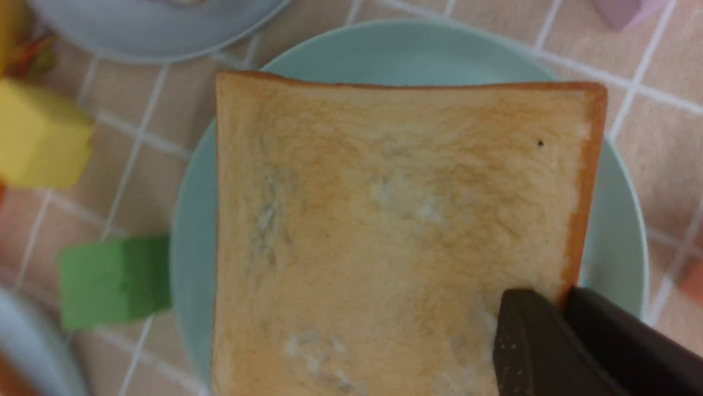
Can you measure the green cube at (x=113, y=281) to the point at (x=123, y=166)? 0.067 m
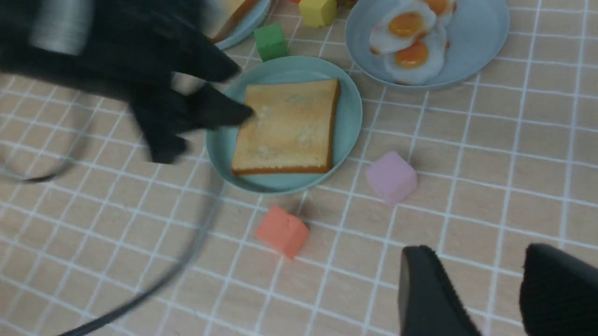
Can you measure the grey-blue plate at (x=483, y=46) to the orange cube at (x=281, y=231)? 0.310 m
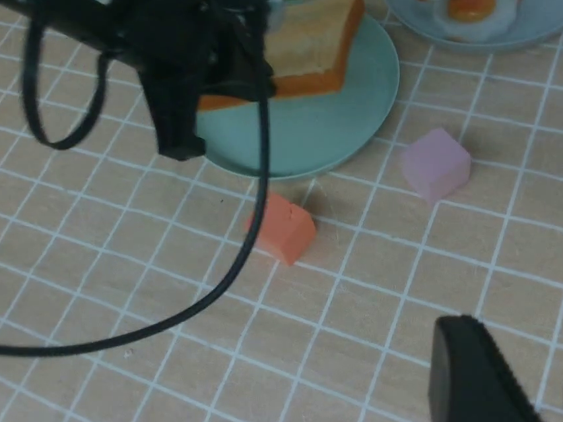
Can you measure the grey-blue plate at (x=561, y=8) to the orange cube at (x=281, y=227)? 0.294 m
